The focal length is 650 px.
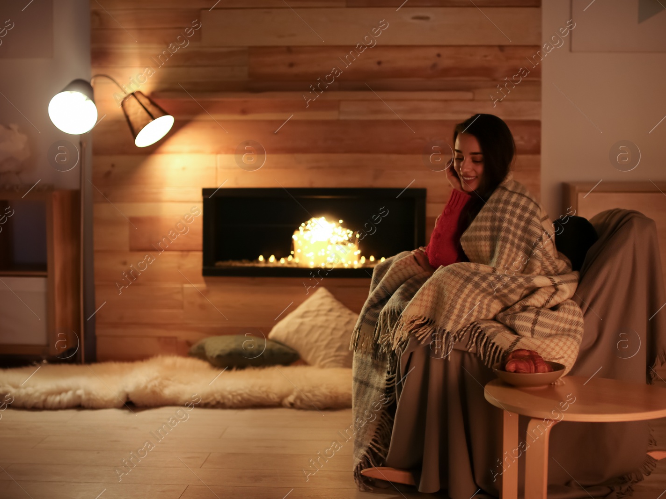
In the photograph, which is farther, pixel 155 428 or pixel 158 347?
pixel 158 347

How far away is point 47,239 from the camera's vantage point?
3.47 metres

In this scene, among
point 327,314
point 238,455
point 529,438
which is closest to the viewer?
point 529,438

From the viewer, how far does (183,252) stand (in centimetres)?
362

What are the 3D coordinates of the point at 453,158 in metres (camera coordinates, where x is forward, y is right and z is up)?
(2.33, 0.44, 0.33)

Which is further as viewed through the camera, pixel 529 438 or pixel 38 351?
pixel 38 351

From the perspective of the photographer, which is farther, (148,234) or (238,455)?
(148,234)

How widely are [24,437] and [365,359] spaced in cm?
138

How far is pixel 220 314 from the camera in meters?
3.61

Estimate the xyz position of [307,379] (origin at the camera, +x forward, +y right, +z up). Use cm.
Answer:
(306, -12, -61)

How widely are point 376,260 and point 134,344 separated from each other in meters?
1.44

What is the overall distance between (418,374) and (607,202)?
182 cm

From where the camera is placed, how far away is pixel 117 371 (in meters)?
3.34

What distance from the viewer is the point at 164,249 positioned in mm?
3624

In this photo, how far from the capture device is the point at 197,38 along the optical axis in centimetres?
357

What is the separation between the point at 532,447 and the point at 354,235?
2.19 meters

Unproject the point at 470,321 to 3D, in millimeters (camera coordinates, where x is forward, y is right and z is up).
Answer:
(2007, 428, -222)

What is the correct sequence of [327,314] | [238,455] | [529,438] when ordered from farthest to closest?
[327,314] → [238,455] → [529,438]

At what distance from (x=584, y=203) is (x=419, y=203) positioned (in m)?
0.86

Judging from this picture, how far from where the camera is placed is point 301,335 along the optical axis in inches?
134

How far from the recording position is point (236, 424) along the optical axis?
2701 millimetres

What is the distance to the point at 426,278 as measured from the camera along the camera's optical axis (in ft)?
7.79

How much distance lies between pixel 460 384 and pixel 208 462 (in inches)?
36.9
